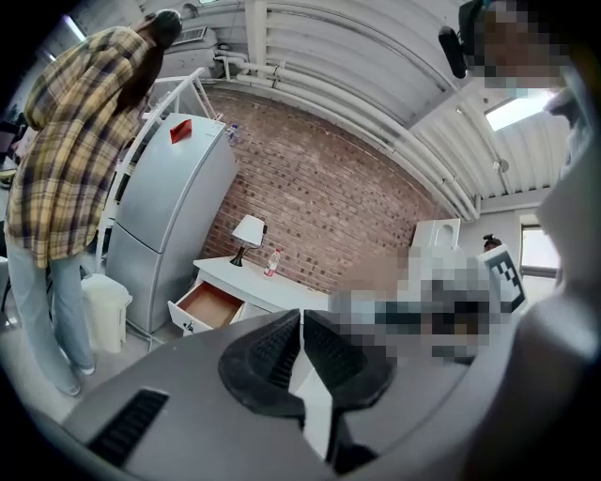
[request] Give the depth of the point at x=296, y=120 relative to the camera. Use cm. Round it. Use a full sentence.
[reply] The range from the camera to the point at x=296, y=120 is 132 centimeters.
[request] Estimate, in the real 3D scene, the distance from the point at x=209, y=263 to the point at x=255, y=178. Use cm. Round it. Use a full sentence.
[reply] The distance of the point at x=209, y=263 from the point at x=255, y=178 is about 90 centimeters.
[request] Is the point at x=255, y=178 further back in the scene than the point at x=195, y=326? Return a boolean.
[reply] true
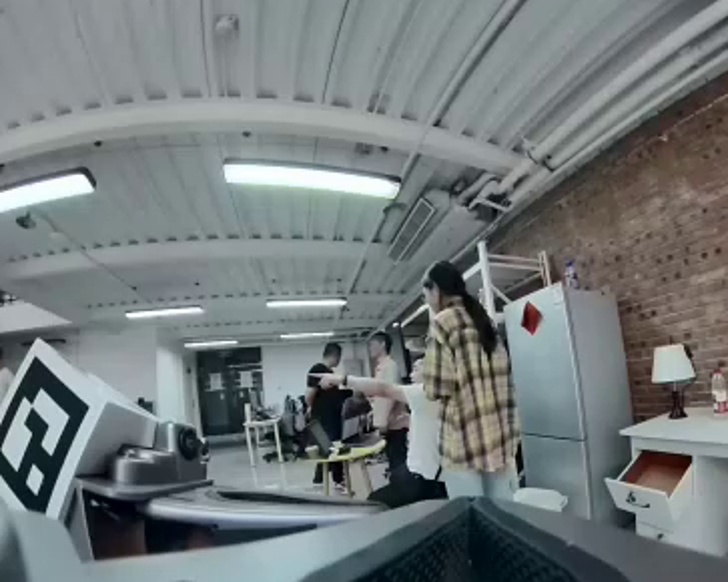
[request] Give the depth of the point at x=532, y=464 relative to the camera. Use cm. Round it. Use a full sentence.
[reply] The range from the camera to the point at x=532, y=464 is 140 centimeters.
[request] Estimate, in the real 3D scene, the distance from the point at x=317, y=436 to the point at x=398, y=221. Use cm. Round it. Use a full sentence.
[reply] The distance of the point at x=317, y=436 from the point at x=398, y=221 is about 245 centimeters.
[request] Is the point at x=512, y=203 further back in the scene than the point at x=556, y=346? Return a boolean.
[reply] true
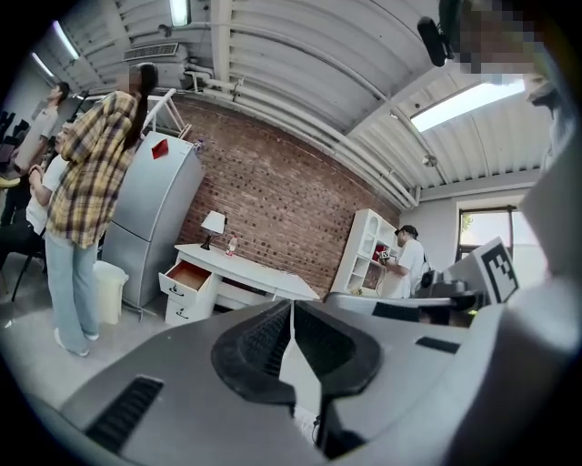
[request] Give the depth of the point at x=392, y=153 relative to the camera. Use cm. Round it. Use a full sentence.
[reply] The range from the camera to the point at x=392, y=153 is 166 centimeters.
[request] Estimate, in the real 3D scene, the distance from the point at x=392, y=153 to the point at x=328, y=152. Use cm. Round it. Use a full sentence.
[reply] The distance of the point at x=392, y=153 from the point at x=328, y=152 is about 103 centimeters.
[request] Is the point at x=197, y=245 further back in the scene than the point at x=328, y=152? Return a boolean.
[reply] false
